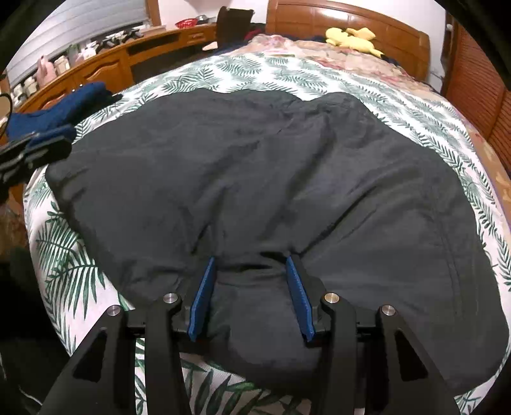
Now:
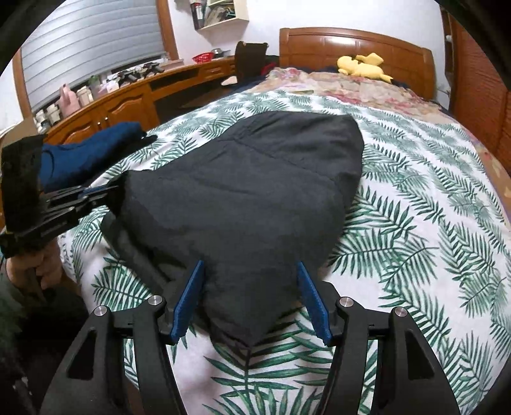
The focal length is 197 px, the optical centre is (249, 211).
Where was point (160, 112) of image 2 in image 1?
[137, 76]
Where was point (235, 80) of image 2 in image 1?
[216, 45]
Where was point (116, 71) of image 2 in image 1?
[95, 39]
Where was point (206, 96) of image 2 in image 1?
[184, 60]
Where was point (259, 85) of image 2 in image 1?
[239, 49]
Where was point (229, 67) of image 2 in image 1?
[212, 33]
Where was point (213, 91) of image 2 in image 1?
[194, 56]
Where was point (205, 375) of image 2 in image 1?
hidden
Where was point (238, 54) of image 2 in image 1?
[220, 18]
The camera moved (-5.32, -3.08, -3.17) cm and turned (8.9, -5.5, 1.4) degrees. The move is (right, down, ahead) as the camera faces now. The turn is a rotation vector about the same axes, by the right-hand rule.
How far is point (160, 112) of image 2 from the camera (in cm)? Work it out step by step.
In image 1: (137, 76)
Lens distortion: too large to triangulate
Depth ≈ 117.7 cm
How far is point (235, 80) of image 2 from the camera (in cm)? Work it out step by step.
In image 1: (216, 45)
Lens distortion: too large to triangulate
Depth ≈ 143.5 cm
